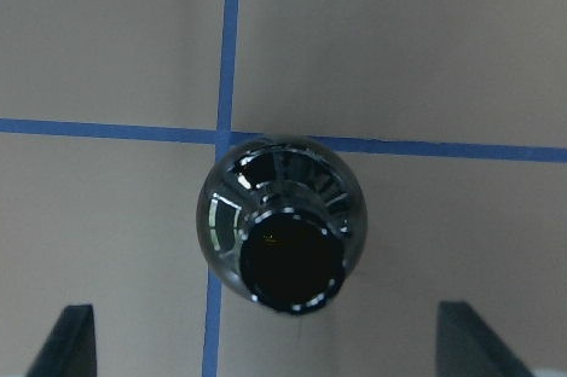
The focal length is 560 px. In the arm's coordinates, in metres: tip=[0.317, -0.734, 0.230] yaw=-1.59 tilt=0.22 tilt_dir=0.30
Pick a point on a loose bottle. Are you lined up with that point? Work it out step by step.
Loose bottle: pixel (289, 227)
Spot straight below the gripper: (260, 233)
Error right in the image ≈ 0.007 m
Error up in the image ≈ 0.027 m
Image right, in the arm's axes = (cos(yaw), sin(yaw)) = (cos(-1.59), sin(-1.59)) = (-0.019, -1.000)
Image up, in the arm's axes = (-sin(yaw), cos(yaw)) = (1.000, -0.019)
Move = error right · image right + error up · image up = 0.007 · (-0.019, -1.000) + 0.027 · (1.000, -0.019) = (0.027, -0.008) m
Goal = tip + move = (0.317, -0.734) + (0.027, -0.008) = (0.344, -0.742) m
Length of the move = √(0.027² + (-0.008)²) = 0.028 m
Lined up (within 0.02 m)? 0.028 ≥ 0.02, so no
